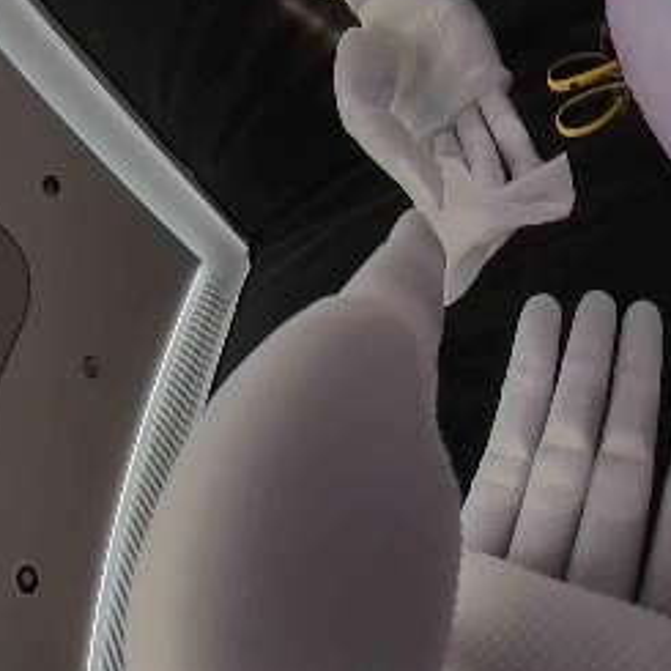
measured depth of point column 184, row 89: 1.38 m.
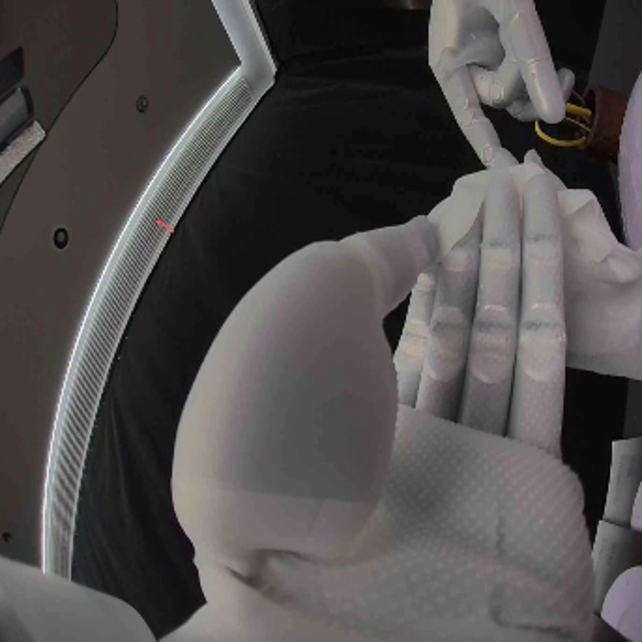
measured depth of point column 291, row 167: 1.01 m.
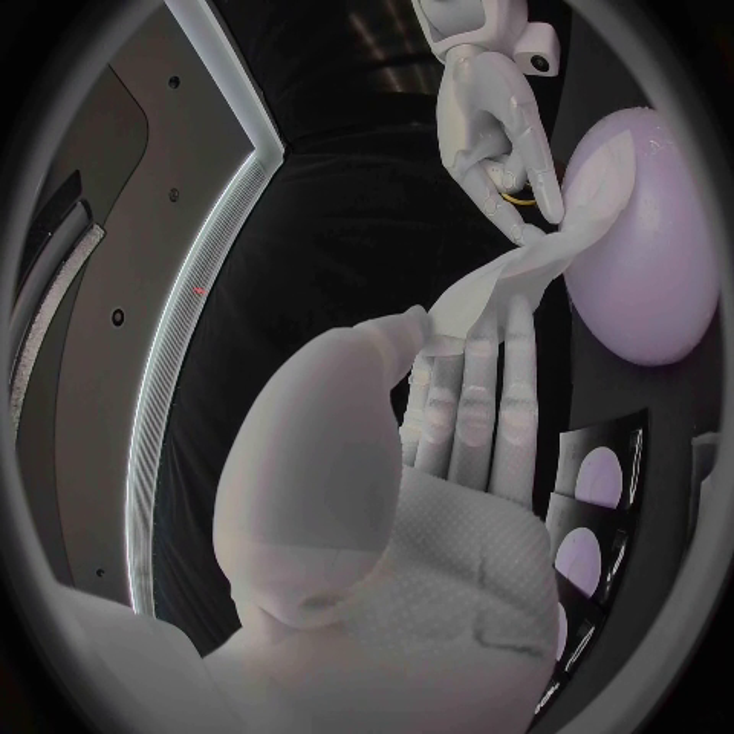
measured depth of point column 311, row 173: 1.11 m.
